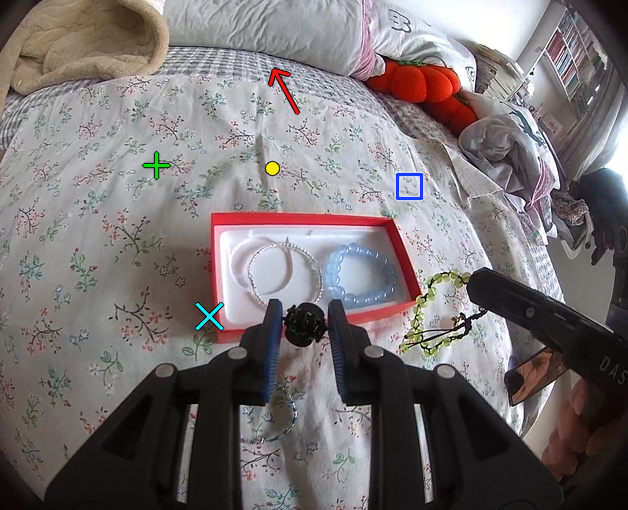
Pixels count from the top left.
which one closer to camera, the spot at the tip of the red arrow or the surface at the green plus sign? The surface at the green plus sign.
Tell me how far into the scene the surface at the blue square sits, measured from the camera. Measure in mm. Approx. 417 mm.
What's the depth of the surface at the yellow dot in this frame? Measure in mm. Approx. 300 mm.
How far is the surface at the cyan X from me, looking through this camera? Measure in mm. Approx. 192 mm.
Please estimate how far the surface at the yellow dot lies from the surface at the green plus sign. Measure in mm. Approx. 154 mm.
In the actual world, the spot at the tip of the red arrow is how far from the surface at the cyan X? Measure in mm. Approx. 526 mm.
